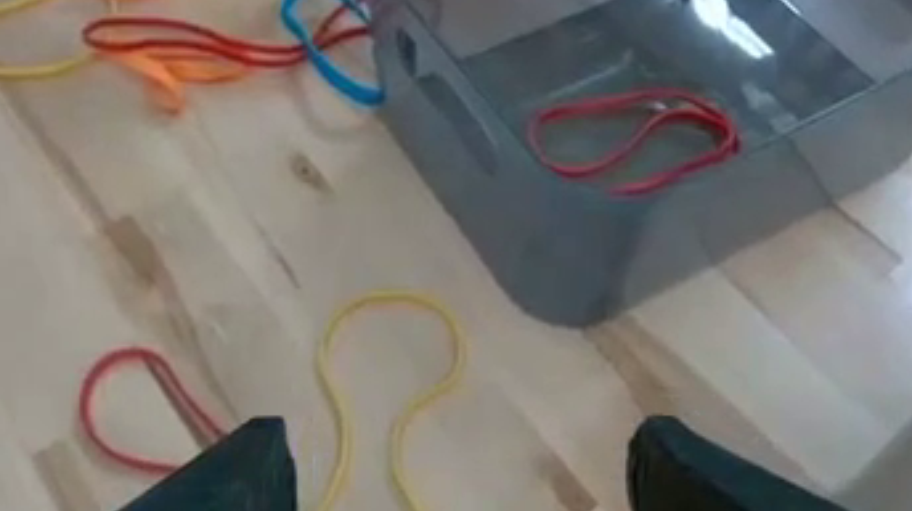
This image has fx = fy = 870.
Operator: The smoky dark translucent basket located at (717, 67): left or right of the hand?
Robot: Right.
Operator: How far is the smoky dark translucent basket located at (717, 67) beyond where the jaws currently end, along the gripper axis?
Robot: Roughly 25.6 cm.
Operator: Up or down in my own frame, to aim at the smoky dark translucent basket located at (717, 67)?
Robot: Up.
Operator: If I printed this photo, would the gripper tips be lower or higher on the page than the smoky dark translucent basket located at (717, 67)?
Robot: Lower.
